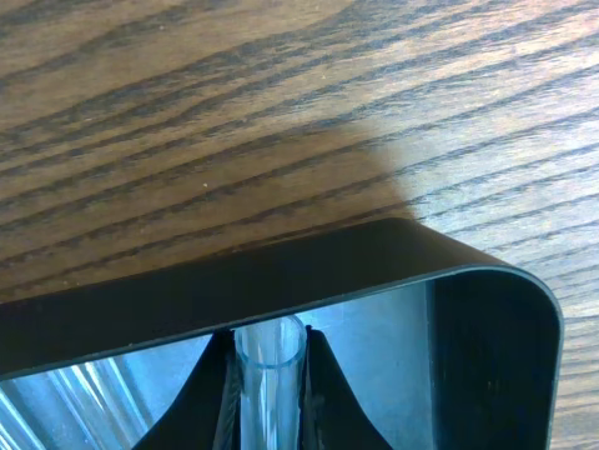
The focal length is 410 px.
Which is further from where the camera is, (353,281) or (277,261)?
(277,261)

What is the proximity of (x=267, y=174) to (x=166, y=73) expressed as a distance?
3.5cm

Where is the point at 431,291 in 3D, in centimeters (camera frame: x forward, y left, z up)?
(12.5, -3.9, -2.0)

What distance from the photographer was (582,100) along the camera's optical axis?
117 millimetres

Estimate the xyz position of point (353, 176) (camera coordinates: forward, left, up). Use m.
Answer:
(0.114, -0.015, 0.013)

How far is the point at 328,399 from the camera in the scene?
0.066 meters

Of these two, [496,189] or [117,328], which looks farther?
[496,189]

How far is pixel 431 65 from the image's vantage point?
107mm

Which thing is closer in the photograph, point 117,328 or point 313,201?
point 117,328

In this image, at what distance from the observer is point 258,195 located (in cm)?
11.1

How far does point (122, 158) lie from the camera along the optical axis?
10.2 cm

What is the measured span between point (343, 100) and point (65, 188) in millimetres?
76

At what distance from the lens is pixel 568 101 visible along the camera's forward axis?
0.383 ft

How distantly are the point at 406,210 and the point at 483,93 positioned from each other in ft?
0.121

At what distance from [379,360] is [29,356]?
0.100 metres

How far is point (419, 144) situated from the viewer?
11.3 cm

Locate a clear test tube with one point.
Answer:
(272, 344)

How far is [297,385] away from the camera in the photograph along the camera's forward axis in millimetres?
75
